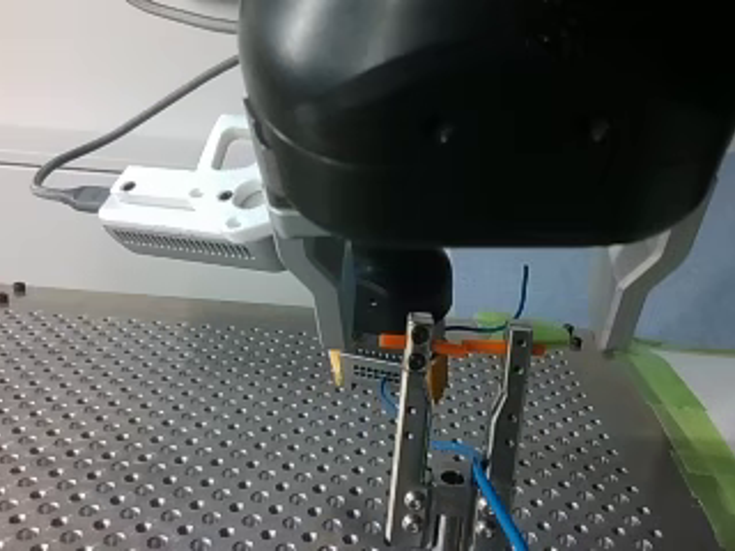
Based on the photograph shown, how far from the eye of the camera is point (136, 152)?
111.6 centimetres

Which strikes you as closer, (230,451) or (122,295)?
(230,451)

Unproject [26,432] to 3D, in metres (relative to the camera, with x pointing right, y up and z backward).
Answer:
(-0.199, -0.092, -0.424)

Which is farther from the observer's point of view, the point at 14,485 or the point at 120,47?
the point at 120,47

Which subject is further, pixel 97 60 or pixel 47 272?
pixel 97 60

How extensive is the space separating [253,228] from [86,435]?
246 millimetres

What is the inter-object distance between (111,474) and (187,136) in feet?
2.720

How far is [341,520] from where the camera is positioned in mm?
357

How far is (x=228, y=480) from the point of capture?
0.385 metres

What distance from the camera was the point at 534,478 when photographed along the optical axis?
40.1 cm

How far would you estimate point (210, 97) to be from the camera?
1.136m

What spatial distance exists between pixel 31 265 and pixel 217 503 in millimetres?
911

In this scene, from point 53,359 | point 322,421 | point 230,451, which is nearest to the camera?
point 230,451

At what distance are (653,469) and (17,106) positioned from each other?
4.134ft

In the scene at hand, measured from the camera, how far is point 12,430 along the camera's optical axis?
0.426m

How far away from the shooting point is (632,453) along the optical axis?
0.434 m

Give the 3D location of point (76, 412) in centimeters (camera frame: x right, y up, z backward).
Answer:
(-18.1, -8.6, -45.0)

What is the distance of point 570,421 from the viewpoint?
47.3cm

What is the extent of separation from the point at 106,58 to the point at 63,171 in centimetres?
27.3

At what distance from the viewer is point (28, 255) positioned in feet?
3.751

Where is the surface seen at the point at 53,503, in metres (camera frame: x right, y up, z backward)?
(-0.157, -0.115, -0.362)

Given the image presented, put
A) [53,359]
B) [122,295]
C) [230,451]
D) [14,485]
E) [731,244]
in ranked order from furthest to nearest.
1. [731,244]
2. [122,295]
3. [53,359]
4. [230,451]
5. [14,485]

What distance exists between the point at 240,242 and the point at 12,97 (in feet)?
4.043
